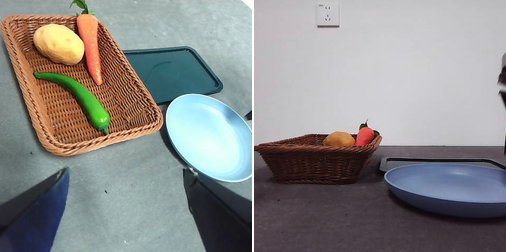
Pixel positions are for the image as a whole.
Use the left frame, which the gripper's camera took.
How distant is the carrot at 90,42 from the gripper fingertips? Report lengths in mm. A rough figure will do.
Roughly 371 millimeters.
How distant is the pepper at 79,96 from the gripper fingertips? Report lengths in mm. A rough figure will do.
Roughly 287 millimeters.
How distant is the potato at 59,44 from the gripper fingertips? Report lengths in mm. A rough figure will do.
Roughly 348 millimeters.
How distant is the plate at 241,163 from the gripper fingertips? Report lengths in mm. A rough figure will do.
Roughly 395 millimeters.
